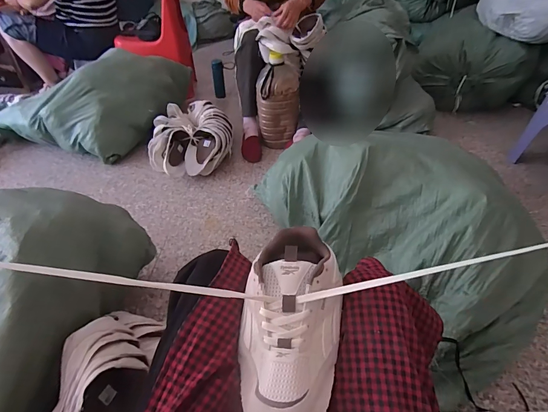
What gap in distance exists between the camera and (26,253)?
0.600 meters

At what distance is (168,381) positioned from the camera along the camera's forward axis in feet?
1.237

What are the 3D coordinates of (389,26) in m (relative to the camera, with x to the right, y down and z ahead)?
(0.457, -0.706, 1.332)

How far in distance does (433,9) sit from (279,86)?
5.458 feet

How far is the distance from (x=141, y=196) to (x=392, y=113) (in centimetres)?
113.6

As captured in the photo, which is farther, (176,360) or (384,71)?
(384,71)

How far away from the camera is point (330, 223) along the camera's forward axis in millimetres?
885

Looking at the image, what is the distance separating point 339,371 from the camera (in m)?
0.386

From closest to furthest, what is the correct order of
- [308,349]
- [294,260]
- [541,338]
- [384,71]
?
[308,349] < [294,260] < [541,338] < [384,71]

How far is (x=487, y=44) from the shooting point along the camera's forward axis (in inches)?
62.67

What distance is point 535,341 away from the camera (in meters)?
0.847

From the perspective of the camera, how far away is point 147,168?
146.4 cm

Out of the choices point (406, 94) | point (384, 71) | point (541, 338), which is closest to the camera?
point (541, 338)

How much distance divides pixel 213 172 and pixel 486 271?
3.405 ft

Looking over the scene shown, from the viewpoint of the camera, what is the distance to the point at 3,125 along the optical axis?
1.439 m

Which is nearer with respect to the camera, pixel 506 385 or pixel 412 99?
pixel 506 385

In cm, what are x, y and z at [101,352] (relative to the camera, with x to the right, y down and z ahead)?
(-29.5, 25.1, 57.8)

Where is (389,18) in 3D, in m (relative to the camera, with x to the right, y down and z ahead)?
(0.461, -0.746, 1.344)

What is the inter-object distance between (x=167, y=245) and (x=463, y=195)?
874 millimetres

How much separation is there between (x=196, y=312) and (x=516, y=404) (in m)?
0.761

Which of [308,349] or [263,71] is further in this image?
[263,71]

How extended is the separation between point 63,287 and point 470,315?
797mm

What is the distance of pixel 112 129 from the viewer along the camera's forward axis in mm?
1410
